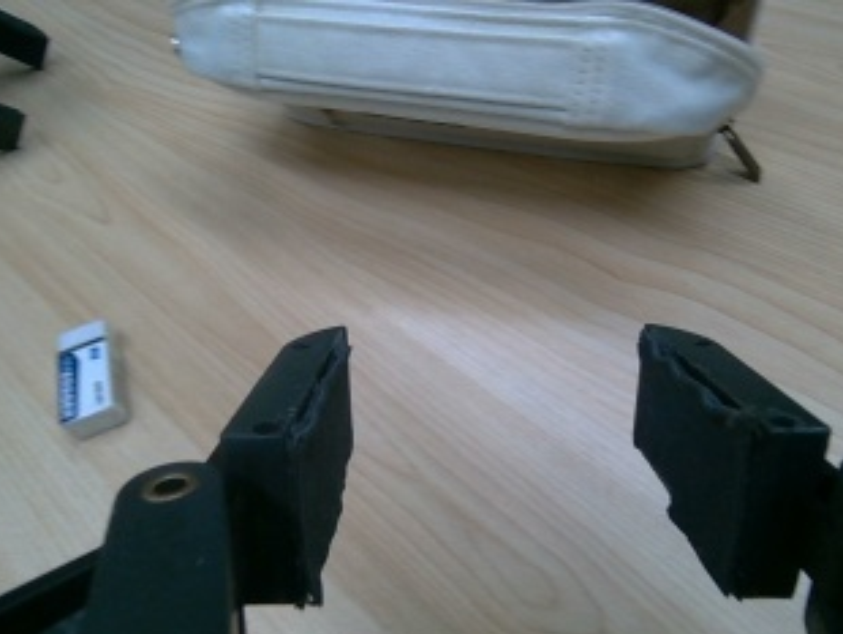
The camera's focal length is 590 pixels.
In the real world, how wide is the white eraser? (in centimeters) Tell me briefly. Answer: A grasp on the white eraser requires a jaw opening of about 2.0 centimetres.
